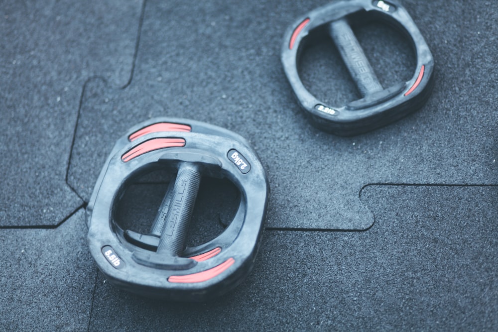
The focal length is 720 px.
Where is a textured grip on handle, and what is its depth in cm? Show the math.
Position in the image: (180, 209)
Endpoints: (169, 252), (191, 164)
Apparent size = √((191 - 169)² + (252 - 164)²) = 91 px
True size ≈ 12.0 cm
Depth = focal length × true size / apparent size = 720 × 12.0 / 91 = 94.9 cm
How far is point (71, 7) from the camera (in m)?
1.181
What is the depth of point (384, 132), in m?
1.029
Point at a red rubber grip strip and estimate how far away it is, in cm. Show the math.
Position in the image: (203, 274)
Endpoints: (169, 281), (234, 262)
Apparent size = √((234 - 169)² + (281 - 262)²) = 68 px
True size ≈ 8.5 cm
Depth = focal length × true size / apparent size = 720 × 8.5 / 68 = 90.0 cm
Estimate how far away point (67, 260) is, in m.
1.011
